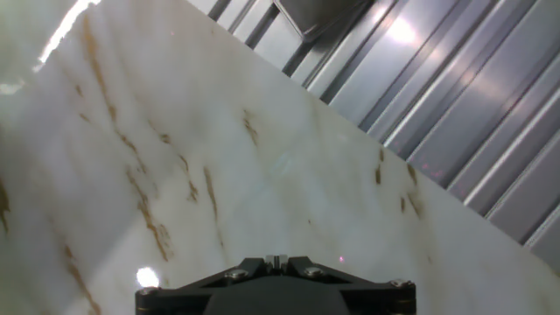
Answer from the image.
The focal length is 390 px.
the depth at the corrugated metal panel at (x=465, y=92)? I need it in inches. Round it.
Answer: 13 inches, roughly.
